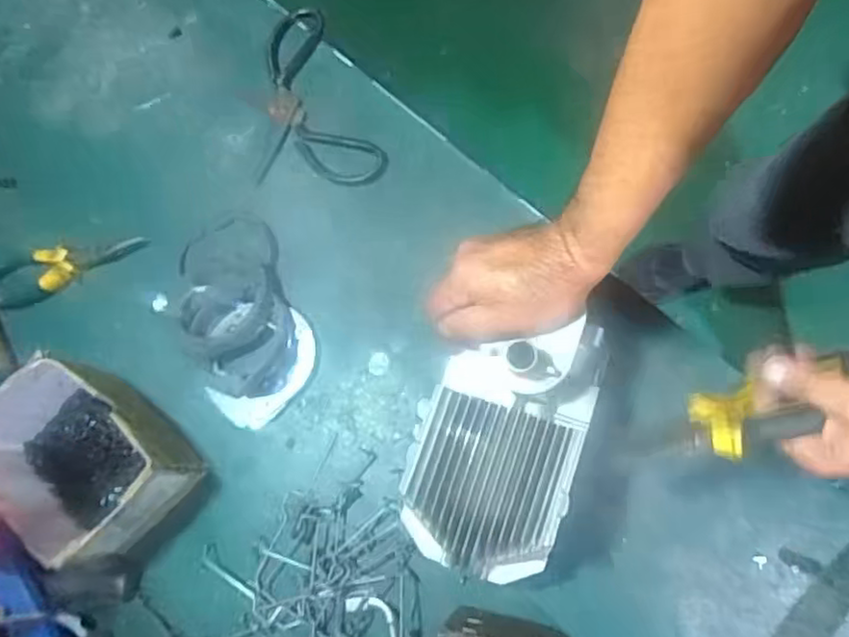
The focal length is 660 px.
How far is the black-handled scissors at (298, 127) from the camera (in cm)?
68.9
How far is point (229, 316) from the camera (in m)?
0.63
